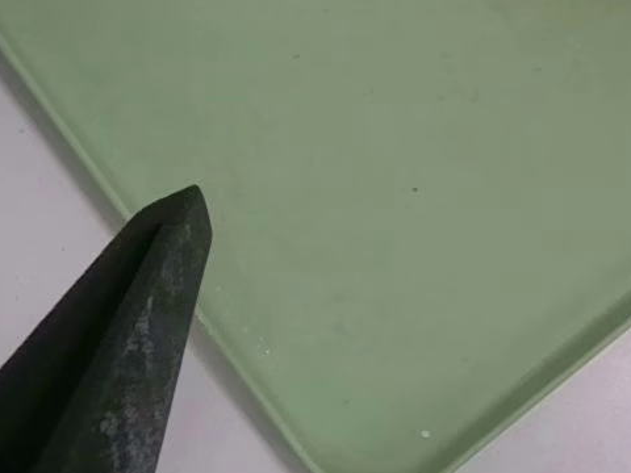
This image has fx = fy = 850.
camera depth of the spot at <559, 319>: 30.3 cm
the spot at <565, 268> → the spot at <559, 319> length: 1.9 cm
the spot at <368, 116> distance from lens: 31.3 cm
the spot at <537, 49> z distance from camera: 31.9 cm
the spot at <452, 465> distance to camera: 28.5 cm
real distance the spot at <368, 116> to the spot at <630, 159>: 10.2 cm
